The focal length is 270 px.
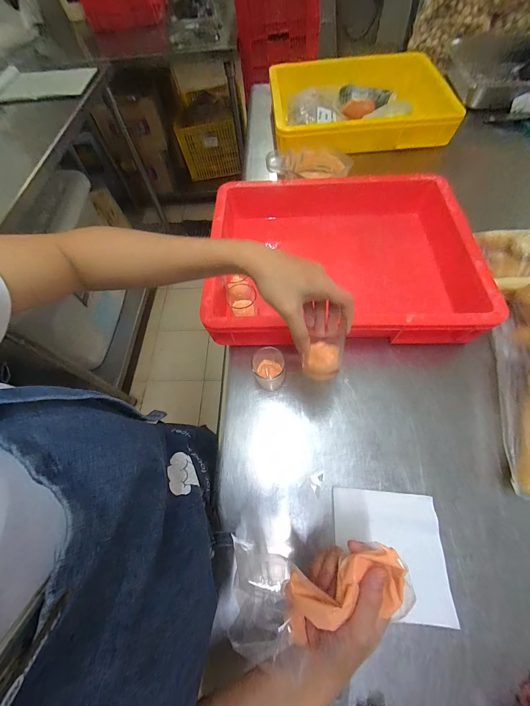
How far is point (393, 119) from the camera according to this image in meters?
0.640

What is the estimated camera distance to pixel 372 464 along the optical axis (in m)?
0.374

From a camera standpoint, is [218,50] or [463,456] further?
[218,50]

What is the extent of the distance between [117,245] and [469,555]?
523 millimetres

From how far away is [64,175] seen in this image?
105.9 cm

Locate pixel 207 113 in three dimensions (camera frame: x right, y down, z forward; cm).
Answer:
(-42.2, -176.8, 196.2)

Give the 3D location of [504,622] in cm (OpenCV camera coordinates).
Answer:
(26.1, 29.4, 29.0)

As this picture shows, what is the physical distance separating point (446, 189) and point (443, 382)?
387 mm

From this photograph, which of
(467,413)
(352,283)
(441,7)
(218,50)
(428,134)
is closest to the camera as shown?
(467,413)

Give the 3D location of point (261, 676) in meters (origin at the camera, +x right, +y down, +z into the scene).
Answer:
(-0.003, 0.269, 0.220)

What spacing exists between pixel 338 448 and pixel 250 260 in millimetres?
291

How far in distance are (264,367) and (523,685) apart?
43.7 centimetres

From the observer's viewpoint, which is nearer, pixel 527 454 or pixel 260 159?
pixel 527 454

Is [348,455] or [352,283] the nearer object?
[348,455]

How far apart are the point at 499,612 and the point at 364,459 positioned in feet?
0.652

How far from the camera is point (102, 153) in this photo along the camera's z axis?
1381 mm

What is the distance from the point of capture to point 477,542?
32.6cm

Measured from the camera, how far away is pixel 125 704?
131mm

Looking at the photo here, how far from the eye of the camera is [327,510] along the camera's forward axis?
350 millimetres

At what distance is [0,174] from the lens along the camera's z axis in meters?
1.021

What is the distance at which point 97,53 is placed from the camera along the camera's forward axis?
1518 millimetres

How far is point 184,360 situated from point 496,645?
133.8 centimetres

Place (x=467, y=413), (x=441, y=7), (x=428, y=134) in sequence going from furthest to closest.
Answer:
(x=441, y=7) → (x=428, y=134) → (x=467, y=413)
